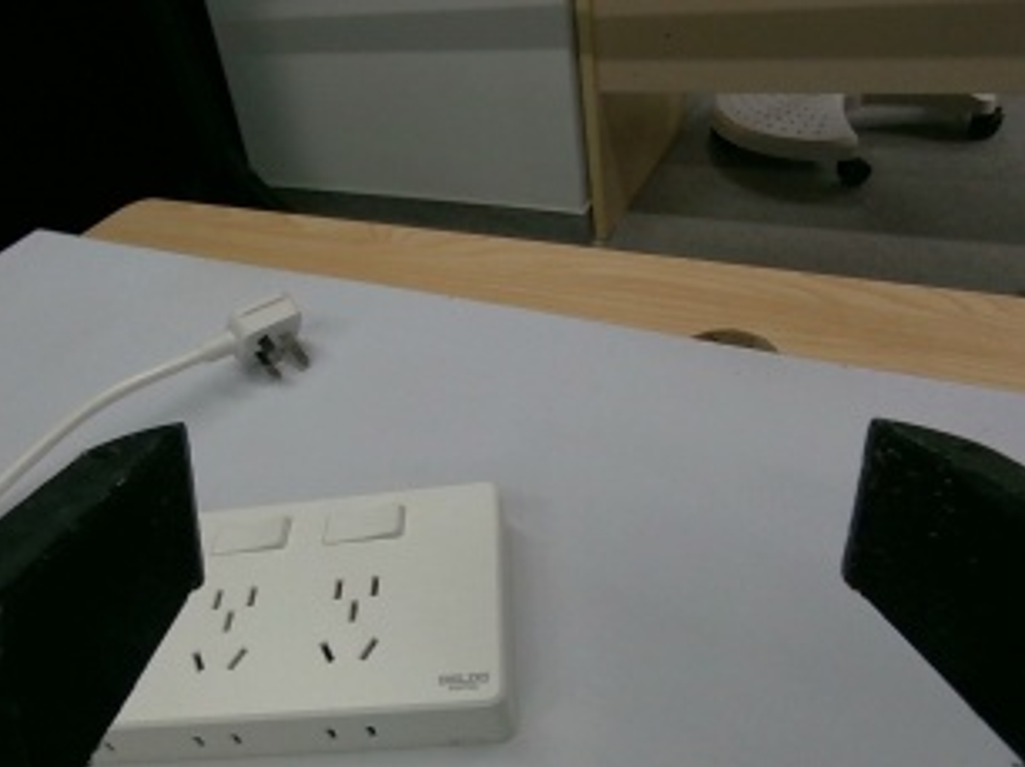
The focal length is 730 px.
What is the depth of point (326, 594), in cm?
24.6
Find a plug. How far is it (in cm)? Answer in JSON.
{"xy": [262, 326], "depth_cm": 36.9}
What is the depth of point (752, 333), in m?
0.370
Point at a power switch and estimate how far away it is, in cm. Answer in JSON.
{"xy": [366, 524], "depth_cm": 26.4}
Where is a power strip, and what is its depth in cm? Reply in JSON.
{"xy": [333, 651], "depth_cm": 22.9}
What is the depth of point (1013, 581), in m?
0.072
